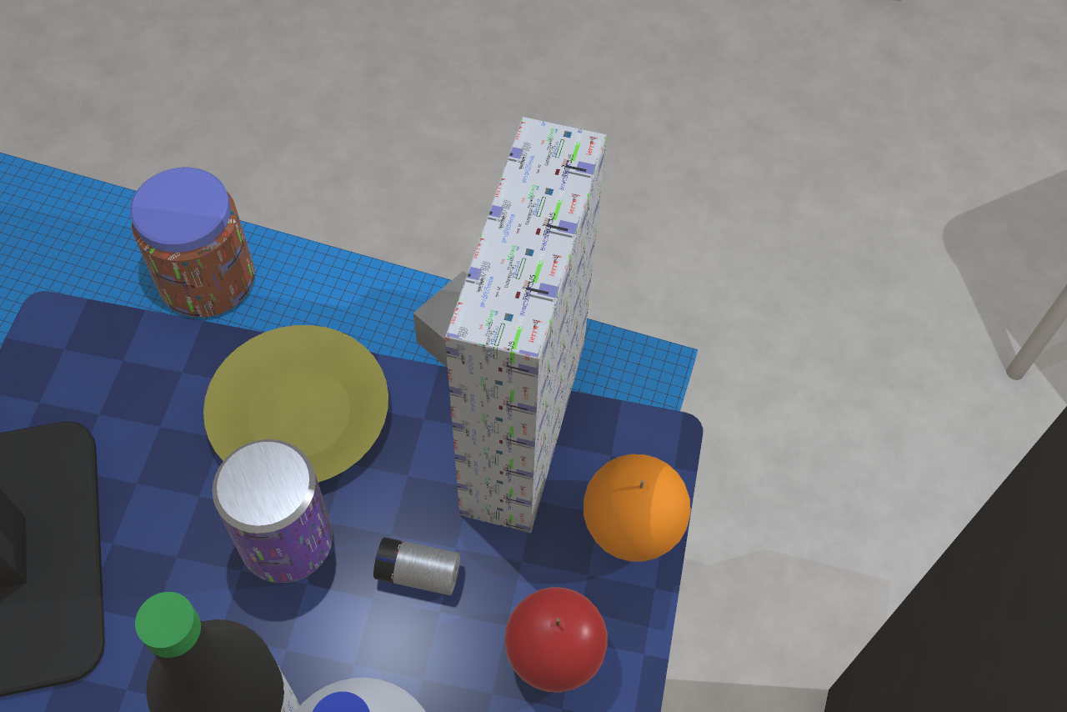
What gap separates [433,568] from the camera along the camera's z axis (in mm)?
932

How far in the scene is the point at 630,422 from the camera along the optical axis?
1035 mm

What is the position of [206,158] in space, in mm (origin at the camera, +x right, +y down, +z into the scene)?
(-584, -352, 2183)

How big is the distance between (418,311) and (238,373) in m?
0.16

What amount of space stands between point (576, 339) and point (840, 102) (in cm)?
148.0

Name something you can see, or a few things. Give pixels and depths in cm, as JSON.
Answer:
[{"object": "plate", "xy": [299, 397], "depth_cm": 103.7}, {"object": "box", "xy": [523, 321], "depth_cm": 75.6}]

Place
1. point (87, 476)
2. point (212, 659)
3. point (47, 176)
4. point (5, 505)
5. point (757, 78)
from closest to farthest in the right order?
point (212, 659), point (5, 505), point (87, 476), point (47, 176), point (757, 78)

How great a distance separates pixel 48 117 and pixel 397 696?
1857 millimetres

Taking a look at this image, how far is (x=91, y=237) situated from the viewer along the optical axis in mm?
1121

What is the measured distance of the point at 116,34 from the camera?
2331 millimetres

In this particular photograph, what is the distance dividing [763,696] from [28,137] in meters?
1.58

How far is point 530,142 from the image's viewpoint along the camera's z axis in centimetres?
82.8

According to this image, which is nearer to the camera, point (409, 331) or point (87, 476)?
point (87, 476)

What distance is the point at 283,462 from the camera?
889 mm

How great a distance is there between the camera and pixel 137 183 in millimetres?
2153

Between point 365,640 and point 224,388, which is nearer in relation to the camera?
point 365,640

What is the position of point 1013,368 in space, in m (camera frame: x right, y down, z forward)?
(0.771, 0.021, 1.968)

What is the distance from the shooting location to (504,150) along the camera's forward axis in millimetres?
2206
